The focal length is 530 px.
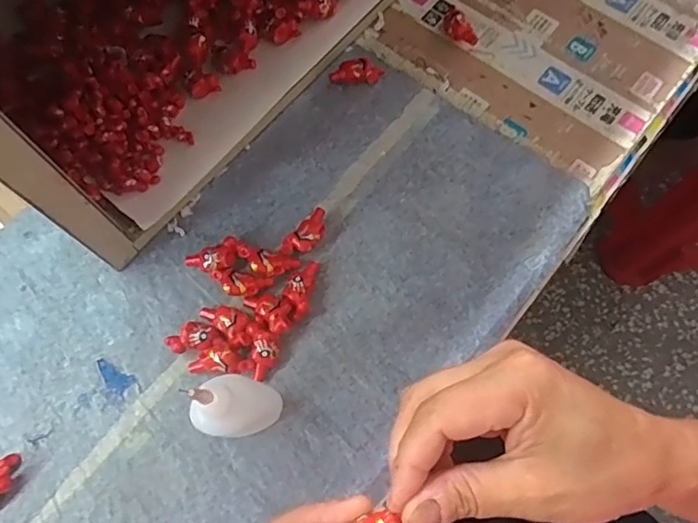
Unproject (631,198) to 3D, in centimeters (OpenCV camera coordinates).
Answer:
(51.2, -11.5, 96.4)

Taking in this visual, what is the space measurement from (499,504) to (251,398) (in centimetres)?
12.4

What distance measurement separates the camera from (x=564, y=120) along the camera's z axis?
382mm

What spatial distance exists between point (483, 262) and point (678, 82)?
210 mm

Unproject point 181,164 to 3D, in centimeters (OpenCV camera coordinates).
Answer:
(-11.2, -6.5, 35.7)

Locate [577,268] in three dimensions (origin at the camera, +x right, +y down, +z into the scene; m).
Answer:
(0.469, 0.015, 1.090)

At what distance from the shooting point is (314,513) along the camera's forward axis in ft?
0.785

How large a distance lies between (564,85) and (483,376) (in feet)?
0.882

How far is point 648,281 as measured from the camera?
41.41 inches

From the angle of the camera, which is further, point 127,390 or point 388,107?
point 388,107

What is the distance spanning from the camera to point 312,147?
0.377 meters

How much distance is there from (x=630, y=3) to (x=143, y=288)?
422mm

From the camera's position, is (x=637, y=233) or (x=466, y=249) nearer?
(x=466, y=249)

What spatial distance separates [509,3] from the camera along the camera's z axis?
41.9 centimetres

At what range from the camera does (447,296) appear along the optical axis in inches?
13.30

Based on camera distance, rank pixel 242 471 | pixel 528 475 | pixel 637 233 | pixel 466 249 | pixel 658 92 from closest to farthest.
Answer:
pixel 528 475
pixel 242 471
pixel 466 249
pixel 658 92
pixel 637 233

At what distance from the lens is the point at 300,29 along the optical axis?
0.391 meters

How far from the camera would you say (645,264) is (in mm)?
1017

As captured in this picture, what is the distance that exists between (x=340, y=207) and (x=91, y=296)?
0.171 m

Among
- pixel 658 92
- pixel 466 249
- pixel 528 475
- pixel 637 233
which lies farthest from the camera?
pixel 637 233

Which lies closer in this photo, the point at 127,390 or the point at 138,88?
the point at 127,390

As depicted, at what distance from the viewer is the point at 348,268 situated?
34.6 cm

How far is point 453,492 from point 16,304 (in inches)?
11.45
